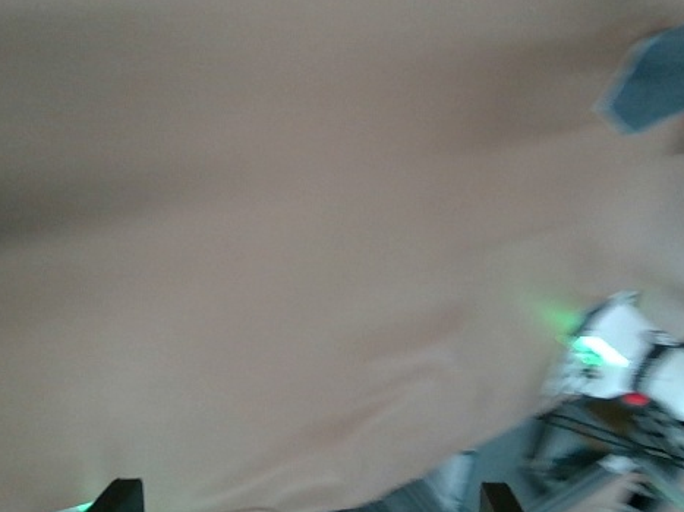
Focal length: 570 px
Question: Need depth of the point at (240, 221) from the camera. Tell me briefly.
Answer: Approximately 0.570 metres.

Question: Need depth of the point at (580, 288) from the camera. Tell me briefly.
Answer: Approximately 1.028 metres.

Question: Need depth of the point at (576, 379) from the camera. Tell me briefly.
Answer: Approximately 1.156 metres.

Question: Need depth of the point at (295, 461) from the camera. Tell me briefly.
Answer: Approximately 0.811 metres.

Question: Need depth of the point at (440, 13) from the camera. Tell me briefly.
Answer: Approximately 0.579 metres.

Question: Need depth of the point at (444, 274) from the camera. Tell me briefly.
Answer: Approximately 0.788 metres.

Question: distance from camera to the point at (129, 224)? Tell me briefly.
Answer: 0.509 metres, roughly.

